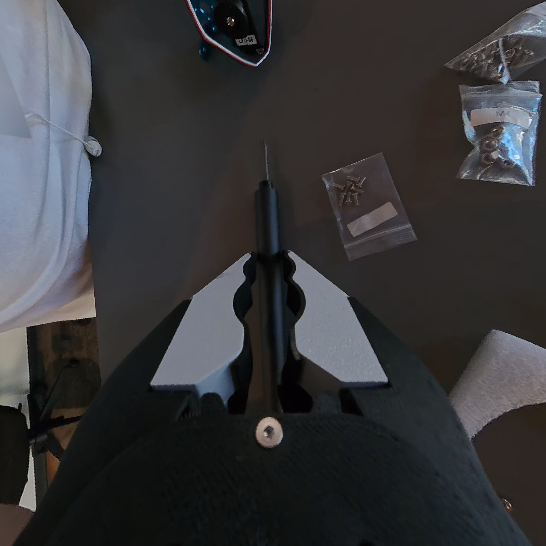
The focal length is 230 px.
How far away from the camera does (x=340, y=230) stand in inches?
6.06

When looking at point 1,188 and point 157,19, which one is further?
point 157,19

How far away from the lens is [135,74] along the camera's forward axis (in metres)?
0.211

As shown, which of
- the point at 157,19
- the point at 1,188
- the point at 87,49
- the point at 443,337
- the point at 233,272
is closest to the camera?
the point at 233,272

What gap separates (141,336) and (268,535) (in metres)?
0.189

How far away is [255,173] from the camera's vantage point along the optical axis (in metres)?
0.173

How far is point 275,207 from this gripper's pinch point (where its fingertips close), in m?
0.031

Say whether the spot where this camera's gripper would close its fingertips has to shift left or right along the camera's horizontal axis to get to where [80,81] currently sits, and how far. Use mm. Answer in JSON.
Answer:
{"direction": "left", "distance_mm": 174}

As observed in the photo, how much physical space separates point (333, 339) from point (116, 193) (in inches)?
9.08

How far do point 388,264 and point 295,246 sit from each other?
61 mm

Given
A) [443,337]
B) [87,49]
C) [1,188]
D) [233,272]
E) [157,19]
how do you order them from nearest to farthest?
[233,272], [443,337], [1,188], [157,19], [87,49]

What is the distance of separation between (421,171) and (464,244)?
5.1 centimetres

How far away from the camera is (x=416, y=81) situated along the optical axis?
0.147 meters

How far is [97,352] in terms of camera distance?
4.706ft

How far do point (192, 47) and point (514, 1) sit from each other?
221 mm

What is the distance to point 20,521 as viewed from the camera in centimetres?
14.7

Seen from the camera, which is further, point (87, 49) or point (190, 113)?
point (87, 49)

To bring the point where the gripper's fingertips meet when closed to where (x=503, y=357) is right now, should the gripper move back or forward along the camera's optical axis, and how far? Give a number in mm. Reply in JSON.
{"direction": "back", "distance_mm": 37}

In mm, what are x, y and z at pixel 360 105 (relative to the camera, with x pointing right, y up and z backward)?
(59, 114, -155)

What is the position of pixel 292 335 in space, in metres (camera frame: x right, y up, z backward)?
(0.007, -0.021, -0.079)

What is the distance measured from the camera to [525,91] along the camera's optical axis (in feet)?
0.423

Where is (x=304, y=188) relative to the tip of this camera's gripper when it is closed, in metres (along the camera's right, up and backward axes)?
(0.024, 0.047, -0.009)

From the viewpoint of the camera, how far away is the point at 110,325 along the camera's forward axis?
7.94 inches

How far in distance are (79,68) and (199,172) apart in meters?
0.161

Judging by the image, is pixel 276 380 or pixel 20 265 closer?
pixel 276 380

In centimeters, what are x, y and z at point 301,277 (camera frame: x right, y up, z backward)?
(1.3, -0.2, -10.7)

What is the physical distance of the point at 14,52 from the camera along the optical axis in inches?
6.51
